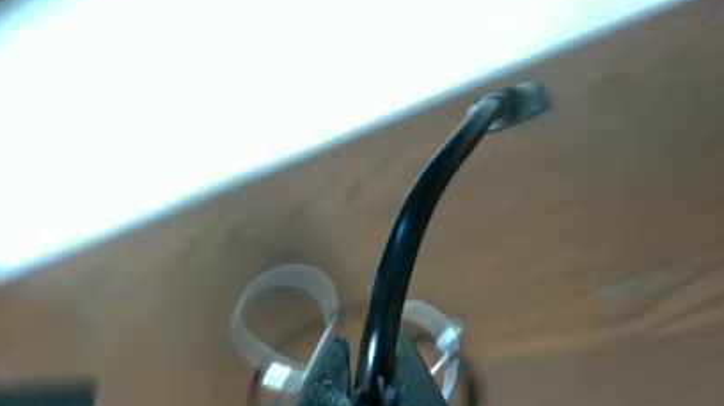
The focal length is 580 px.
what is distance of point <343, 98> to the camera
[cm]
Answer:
Close to 74 cm.
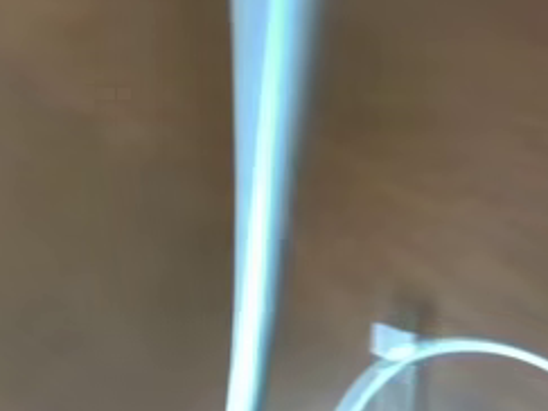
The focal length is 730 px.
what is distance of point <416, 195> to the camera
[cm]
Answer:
Close to 33 cm.
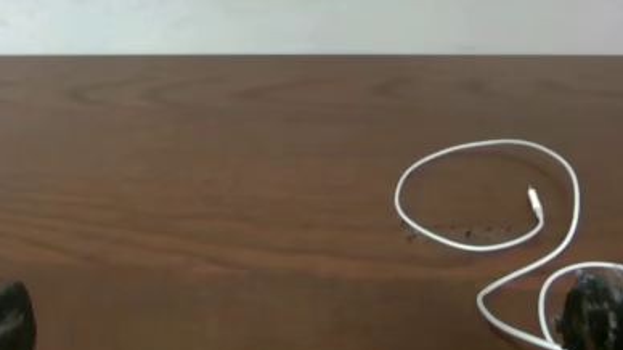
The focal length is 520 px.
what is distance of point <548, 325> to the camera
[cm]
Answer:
Close to 29 cm.
